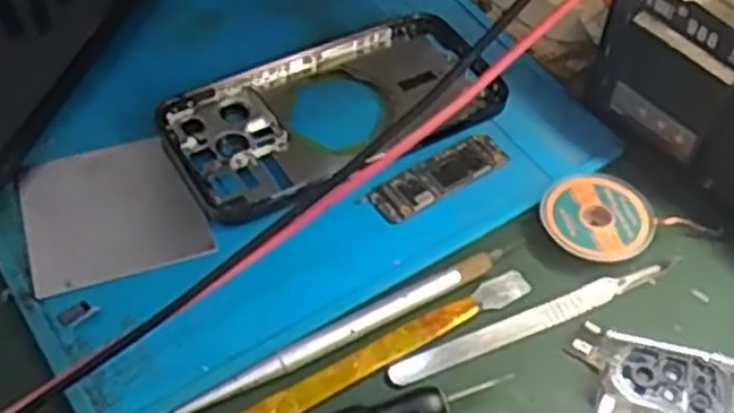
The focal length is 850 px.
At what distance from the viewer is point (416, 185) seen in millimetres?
348

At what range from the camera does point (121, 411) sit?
29.0cm

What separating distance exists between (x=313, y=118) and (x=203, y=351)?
11.5 centimetres

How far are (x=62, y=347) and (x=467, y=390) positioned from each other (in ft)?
0.460

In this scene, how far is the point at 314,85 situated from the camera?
1.254 feet

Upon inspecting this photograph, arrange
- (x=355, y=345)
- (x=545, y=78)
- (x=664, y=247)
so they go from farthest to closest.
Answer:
(x=545, y=78)
(x=664, y=247)
(x=355, y=345)

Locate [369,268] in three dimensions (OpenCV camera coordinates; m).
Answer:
(0.001, 0.024, 0.328)

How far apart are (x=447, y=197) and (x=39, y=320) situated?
0.521 ft

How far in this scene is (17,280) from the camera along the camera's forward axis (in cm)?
31.3

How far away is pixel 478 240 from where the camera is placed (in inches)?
13.37

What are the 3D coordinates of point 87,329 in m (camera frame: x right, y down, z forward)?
(-0.097, 0.043, 0.307)

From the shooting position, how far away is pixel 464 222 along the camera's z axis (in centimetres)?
34.4

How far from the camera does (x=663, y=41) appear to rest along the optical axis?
314 millimetres

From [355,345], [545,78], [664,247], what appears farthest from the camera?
[545,78]

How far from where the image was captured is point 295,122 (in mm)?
365

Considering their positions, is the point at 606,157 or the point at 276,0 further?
the point at 276,0

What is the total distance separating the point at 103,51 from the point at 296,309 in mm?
154

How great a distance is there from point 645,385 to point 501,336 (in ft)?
0.177

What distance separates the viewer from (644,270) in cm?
33.2

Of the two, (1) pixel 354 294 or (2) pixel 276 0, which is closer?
(1) pixel 354 294

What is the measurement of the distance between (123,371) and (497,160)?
0.557 ft

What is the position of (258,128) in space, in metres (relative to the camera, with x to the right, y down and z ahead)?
(-0.045, -0.032, 0.358)

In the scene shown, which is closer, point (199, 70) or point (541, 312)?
point (541, 312)
